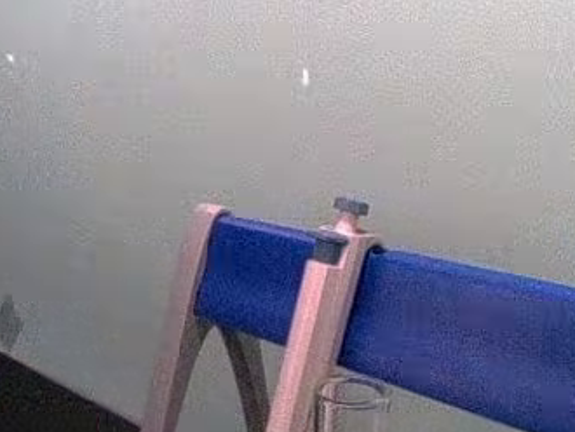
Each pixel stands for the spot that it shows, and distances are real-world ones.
Q1. what is distance between the spot at pixel <117, 42> and the spot at pixel <372, 96>
A rough figure will do.
A1. approx. 0.30 meters

Q2. Work out how far the spot at pixel <236, 309> is from the spot at pixel <84, 354>. A rough figure will do.
A2. approx. 0.42 meters

Q3. How far off is the spot at pixel <520, 418> from the spot at pixel <121, 411>? A rough figure will do.
A3. approx. 0.54 meters

Q4. What distance is the spot at pixel <121, 411> from the camera at? A rough figure will do.
A4. approx. 0.74 meters

Q5. Camera-to-spot at pixel <520, 418> range? A rough figure will do.
A5. approx. 0.30 meters

Q6. What's farther from the viewpoint: the spot at pixel <372, 96> or the spot at pixel <117, 42>?
A6. the spot at pixel <117, 42>

Q7. Tell me the distance from the camera to the spot at pixel <84, 354>. A rough figure will do.
A7. approx. 0.78 meters

